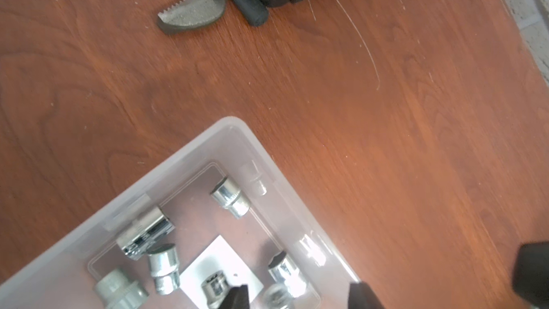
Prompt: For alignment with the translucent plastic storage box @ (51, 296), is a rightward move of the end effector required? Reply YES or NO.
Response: NO

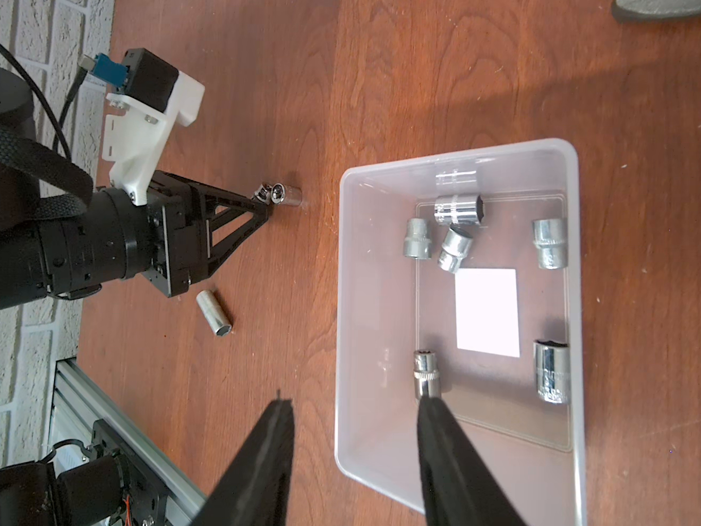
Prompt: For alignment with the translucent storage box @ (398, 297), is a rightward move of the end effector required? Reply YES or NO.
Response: YES

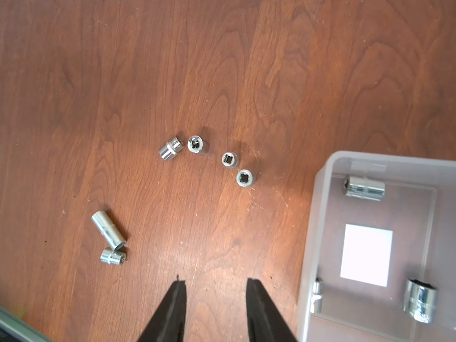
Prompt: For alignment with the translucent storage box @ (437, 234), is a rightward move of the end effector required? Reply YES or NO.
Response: YES

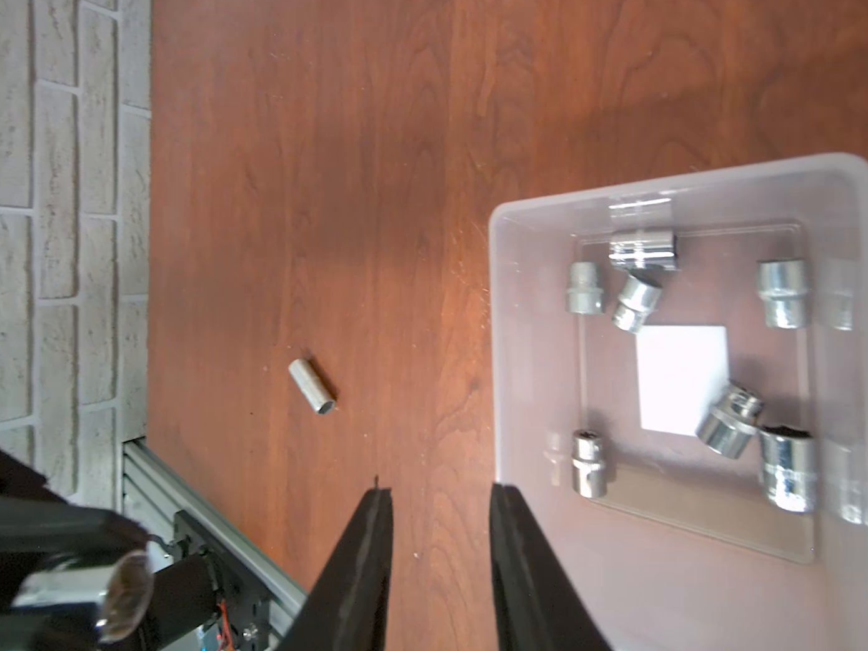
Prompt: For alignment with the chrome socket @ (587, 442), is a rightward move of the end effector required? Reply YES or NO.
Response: YES

